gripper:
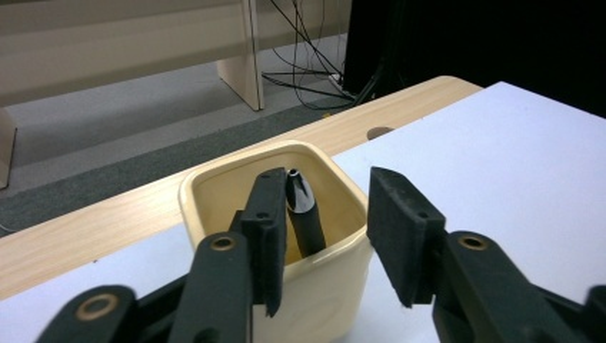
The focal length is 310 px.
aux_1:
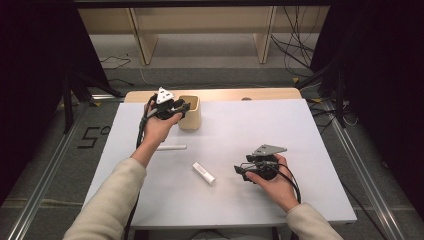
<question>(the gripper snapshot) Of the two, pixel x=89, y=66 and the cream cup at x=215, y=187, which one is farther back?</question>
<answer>Pixel x=89, y=66.</answer>
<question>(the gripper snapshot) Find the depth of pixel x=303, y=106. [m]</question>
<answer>1.8m.</answer>
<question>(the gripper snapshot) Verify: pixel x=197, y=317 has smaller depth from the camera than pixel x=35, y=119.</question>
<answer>Yes.</answer>
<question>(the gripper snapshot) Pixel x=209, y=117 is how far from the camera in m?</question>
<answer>1.7m.</answer>
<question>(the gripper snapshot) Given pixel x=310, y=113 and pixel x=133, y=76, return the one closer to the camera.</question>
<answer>Pixel x=133, y=76.</answer>
